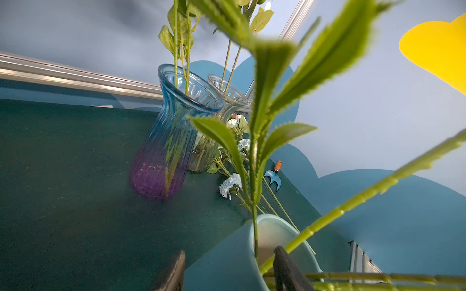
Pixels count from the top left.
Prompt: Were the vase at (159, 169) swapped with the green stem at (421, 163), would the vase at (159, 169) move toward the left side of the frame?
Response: no

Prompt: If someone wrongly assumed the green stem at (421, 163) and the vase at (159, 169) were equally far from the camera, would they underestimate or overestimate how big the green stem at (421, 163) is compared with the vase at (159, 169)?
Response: overestimate

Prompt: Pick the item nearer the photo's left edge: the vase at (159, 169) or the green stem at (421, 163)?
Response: the vase

